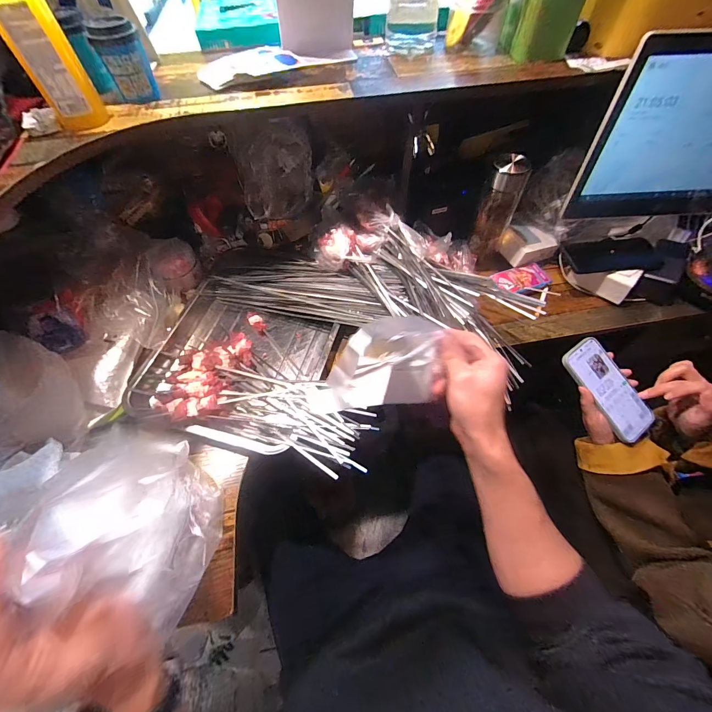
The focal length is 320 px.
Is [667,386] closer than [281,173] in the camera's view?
Yes

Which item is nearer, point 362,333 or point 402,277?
point 362,333

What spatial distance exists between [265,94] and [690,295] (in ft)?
2.678

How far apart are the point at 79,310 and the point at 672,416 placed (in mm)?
960

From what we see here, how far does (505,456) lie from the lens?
342 mm

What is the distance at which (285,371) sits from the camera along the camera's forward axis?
55.0 centimetres

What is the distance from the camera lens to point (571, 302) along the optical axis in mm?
636

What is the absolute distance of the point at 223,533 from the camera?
0.424 metres

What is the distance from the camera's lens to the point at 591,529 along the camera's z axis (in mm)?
560

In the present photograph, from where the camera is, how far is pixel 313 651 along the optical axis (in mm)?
521

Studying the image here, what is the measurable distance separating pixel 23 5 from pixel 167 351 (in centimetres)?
41.5

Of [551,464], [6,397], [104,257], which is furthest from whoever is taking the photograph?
[551,464]

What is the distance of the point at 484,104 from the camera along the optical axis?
0.628 meters

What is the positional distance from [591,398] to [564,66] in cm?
50.3

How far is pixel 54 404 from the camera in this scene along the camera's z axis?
467 millimetres

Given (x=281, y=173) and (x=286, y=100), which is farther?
(x=281, y=173)

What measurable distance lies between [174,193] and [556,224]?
2.544 ft

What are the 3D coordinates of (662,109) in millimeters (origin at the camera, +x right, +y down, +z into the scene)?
(466, -375, 491)

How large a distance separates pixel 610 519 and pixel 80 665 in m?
0.650

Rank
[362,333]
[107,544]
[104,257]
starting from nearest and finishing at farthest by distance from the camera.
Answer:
1. [107,544]
2. [362,333]
3. [104,257]

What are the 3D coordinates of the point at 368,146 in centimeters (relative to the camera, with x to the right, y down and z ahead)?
(2.6, -42.7, 65.9)

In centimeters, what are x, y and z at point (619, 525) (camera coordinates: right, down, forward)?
(40.5, 26.0, 49.6)

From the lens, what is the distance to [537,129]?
61.1 centimetres
